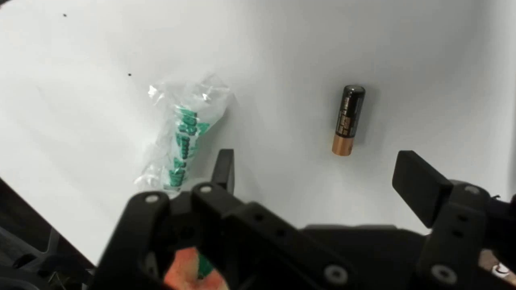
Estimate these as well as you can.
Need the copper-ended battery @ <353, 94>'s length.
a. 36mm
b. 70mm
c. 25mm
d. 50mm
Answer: d
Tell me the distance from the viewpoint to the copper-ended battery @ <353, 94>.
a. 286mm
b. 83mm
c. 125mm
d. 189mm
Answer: d
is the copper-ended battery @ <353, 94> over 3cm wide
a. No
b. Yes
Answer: a
